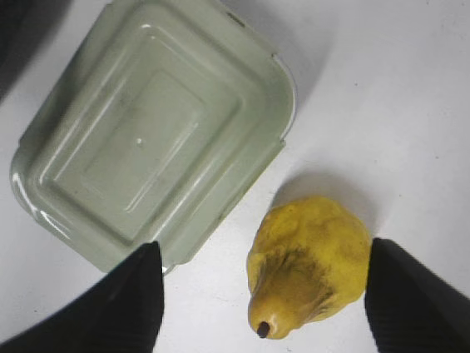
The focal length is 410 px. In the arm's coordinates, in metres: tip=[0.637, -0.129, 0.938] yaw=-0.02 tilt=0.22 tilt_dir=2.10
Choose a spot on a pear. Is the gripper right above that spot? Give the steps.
Pear: at (309, 265)
Going straight down, the gripper lands at: (286, 171)
Gap right in the picture: about 0.015 m
Gap up in the picture: about -0.033 m
Picture right, in the arm's axes = (cos(yaw), sin(yaw)) = (cos(-0.02), sin(-0.02)) = (1.000, -0.020)
Picture up, in the arm's axes = (-sin(yaw), cos(yaw)) = (0.020, 1.000)
Move = gap right * picture right + gap up * picture up = 0.015 * (1.000, -0.020) + (-0.033) * (0.020, 1.000) = (0.014, -0.033) m
Target = tip + move = (0.637, -0.129) + (0.014, -0.033) = (0.651, -0.162) m
Distance to move = sqrt(0.014^2 + (-0.033)^2) = 0.036 m
Lined up (within 0.02 m)? 0.036 >= 0.02, so no
